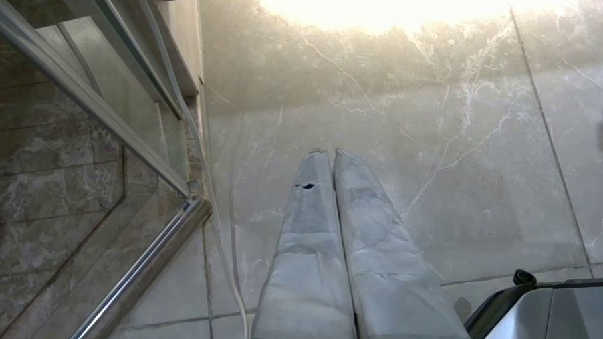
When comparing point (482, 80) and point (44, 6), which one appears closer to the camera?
point (44, 6)

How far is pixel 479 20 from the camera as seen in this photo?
77.2 centimetres

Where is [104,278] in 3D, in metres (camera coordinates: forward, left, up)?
(0.564, 0.265, -0.147)

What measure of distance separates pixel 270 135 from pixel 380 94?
19.7 cm

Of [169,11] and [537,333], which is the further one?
[169,11]

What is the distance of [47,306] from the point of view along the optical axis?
0.557 metres

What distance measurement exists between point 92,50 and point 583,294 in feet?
1.602

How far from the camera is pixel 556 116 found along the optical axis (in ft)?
2.348

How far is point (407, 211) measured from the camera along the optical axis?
0.663 meters

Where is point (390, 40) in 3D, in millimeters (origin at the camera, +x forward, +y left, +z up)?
(757, -151, 220)

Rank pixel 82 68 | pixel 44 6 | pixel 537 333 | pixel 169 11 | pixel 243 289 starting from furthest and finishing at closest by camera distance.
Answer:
pixel 243 289
pixel 169 11
pixel 537 333
pixel 82 68
pixel 44 6

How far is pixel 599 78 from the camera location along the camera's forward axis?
73.8 centimetres

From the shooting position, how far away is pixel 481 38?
2.494ft

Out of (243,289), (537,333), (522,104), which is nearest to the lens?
(537,333)

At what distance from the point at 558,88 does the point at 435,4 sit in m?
0.252

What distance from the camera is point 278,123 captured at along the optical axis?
0.704 meters

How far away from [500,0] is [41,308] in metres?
0.884

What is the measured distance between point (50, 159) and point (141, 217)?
0.172m

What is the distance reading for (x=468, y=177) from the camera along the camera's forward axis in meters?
0.681

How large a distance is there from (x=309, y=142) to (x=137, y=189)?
0.859 feet

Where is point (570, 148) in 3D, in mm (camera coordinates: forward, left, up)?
(699, -429, 33)

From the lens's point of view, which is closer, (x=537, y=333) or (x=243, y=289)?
(x=537, y=333)

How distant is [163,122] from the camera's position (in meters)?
0.563
